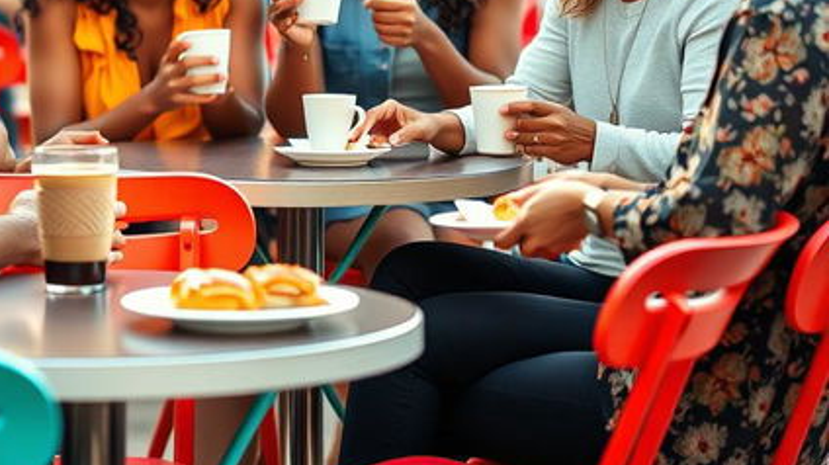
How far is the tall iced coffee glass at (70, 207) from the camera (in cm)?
315.6
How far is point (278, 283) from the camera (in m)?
2.958
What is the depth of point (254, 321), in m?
2.889
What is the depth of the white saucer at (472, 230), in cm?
401.0
